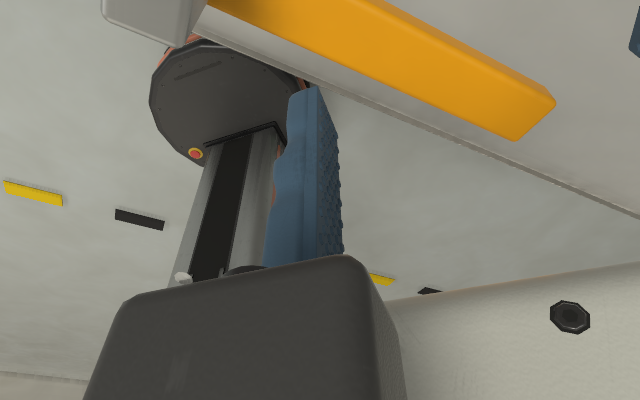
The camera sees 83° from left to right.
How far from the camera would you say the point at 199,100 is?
1.10 meters

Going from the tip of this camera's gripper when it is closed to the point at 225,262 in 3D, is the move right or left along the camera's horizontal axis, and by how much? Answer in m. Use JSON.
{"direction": "left", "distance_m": 0.224}

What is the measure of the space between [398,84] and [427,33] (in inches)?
1.18

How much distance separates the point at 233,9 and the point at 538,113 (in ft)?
0.61

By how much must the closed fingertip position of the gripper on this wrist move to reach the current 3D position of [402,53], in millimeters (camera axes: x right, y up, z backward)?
(41, 45, -62)

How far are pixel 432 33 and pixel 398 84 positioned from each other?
3.1 centimetres

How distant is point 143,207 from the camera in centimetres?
183.9

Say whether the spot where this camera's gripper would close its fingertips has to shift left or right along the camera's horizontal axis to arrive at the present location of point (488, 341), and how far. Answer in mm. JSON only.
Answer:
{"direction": "right", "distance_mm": 18}

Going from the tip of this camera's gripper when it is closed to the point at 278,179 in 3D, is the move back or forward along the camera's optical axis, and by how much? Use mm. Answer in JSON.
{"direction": "back", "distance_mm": 34}

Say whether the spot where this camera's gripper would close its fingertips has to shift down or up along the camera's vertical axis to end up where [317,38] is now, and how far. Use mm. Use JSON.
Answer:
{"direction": "up", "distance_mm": 51}

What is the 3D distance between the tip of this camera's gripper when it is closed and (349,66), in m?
0.08

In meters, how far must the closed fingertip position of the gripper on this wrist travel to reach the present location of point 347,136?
1.39

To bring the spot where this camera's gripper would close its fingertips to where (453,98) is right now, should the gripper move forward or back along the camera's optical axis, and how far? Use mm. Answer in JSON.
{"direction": "forward", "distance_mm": 83}

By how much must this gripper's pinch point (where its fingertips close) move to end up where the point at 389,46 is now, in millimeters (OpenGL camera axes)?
(33, 48, -59)

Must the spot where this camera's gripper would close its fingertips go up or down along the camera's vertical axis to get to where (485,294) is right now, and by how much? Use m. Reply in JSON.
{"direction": "down", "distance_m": 0.047}

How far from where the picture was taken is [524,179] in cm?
169.0

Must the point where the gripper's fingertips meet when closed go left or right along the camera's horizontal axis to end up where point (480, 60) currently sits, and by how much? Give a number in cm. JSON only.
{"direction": "right", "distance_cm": 8.5}

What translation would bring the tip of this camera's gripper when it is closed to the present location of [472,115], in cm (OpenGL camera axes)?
(9.1, 1.9, -9.2)

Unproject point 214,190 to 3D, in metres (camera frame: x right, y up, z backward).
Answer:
(-0.303, 0.027, -1.045)

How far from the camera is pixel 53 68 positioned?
4.196 feet
